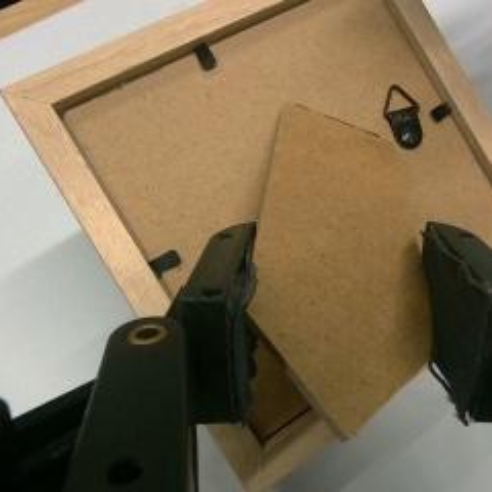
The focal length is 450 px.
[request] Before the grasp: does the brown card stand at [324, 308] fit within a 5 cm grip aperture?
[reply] yes
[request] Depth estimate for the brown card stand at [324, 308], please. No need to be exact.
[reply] 3 in
